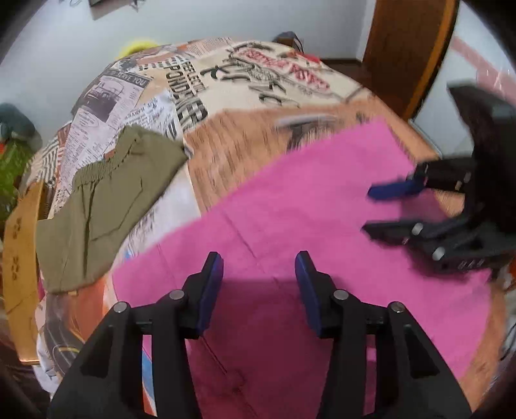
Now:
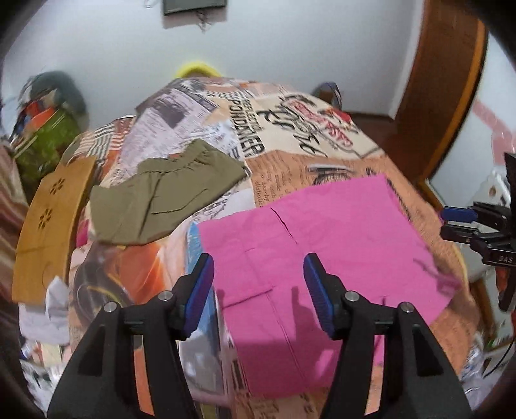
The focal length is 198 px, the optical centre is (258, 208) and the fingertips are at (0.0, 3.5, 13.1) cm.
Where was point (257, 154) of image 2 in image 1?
[199, 124]
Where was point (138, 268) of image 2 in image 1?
[94, 316]
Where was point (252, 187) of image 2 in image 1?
[190, 179]
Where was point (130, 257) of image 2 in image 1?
[83, 303]
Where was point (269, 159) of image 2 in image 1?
[215, 125]
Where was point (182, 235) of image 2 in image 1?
[121, 265]
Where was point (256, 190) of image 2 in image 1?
[198, 183]
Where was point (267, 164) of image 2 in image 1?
[212, 135]
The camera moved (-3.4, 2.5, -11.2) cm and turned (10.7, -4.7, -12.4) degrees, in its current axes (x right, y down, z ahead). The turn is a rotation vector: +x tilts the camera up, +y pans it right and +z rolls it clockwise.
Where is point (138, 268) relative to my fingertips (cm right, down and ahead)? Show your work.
Same point in image 1: (94, 316)
Lens distortion: too large to triangulate
Depth by eye ≈ 25.6 cm
Right of the camera ≈ -18.7 cm
Down from the camera ≈ 9.4 cm
Offset = (right, down, depth) − fingertips = (-18.7, 9.4, 25.6) − (0.0, 3.5, 13.1) = (-18.7, 5.9, 12.5) cm
If I closed now, would that point be between the fingertips? no
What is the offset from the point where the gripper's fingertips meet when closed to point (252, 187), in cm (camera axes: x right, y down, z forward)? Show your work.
Same point in image 1: (190, 179)
Lens distortion: small
With the camera's turn undone = (190, 179) rotated by (-10.7, 4.7, 12.4) degrees = (212, 205)
Shift in x = 212 − 252 = -40 px
Pixels from centre = 212 − 258 = -46 px
Depth = (focal length × move right − pixels from centre × move ahead) / shift = (198 × (-3.4) − (-46) × (-11.2)) / (-40) = (-673.2 − 515.2) / (-40) = -1188.4 / (-40) = 29.7 cm
Right of the camera = (x − centre x) × depth / focal length = (252 − 258) × 29.7 / 198 = -0.9 cm
Down from the camera = (y − centre y) × depth / focal length = (187 − 208) × 29.7 / 198 = -3.1 cm
Offset = (right, down, depth) − fingertips = (-0.9, -3.1, 29.7) − (0.0, 3.5, 13.1) = (-0.9, -6.6, 16.6) cm
If I closed now, would that point be between the fingertips? no
